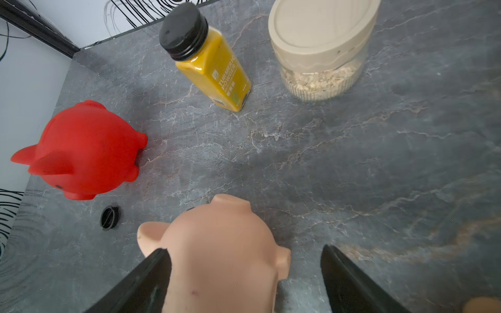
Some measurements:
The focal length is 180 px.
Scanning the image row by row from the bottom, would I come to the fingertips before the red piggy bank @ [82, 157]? yes
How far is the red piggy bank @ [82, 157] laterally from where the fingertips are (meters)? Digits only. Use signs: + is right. -0.20
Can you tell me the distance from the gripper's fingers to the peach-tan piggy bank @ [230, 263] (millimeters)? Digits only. 19
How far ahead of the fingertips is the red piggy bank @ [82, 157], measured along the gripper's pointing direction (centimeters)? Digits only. 12
